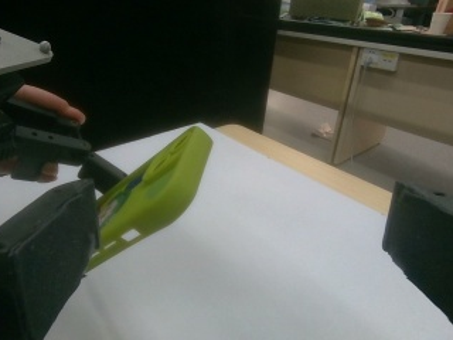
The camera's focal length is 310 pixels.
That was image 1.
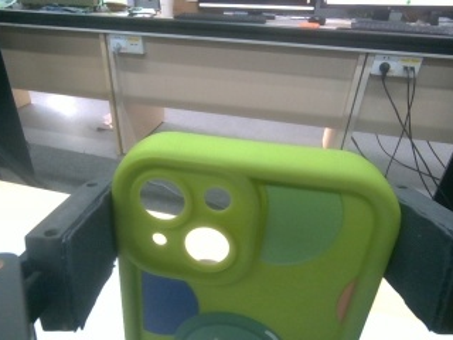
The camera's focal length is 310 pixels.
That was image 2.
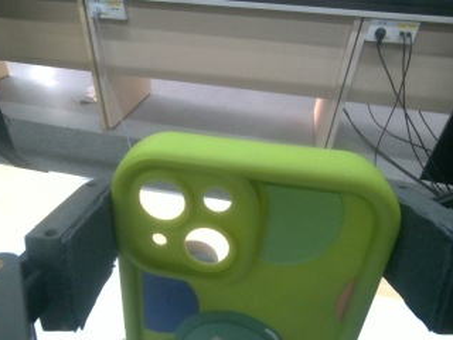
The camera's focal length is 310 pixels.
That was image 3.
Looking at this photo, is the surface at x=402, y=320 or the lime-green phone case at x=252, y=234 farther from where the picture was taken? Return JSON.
{"value": "surface at x=402, y=320"}

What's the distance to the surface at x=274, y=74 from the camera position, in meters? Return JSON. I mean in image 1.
{"value_m": 2.00}

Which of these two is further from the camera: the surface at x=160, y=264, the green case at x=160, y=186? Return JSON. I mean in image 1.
{"value": "surface at x=160, y=264"}

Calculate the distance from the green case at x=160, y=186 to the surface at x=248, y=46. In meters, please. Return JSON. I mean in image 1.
{"value_m": 1.42}

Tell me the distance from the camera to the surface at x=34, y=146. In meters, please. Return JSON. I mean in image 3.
{"value_m": 1.56}

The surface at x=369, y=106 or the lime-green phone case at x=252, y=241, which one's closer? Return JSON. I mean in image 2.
{"value": "lime-green phone case at x=252, y=241"}

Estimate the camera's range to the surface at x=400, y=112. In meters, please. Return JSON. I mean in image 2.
{"value_m": 1.34}

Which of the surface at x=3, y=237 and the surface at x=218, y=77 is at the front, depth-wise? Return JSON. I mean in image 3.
{"value": "surface at x=3, y=237"}

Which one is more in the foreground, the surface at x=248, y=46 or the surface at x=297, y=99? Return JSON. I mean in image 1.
{"value": "surface at x=248, y=46"}

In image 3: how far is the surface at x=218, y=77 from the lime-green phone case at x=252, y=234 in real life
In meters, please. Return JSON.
{"value_m": 1.46}

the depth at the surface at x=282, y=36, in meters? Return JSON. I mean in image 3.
{"value_m": 1.31}

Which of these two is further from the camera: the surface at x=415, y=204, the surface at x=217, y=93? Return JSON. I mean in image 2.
{"value": "surface at x=217, y=93"}

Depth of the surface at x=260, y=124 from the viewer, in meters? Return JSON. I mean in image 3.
{"value_m": 1.90}

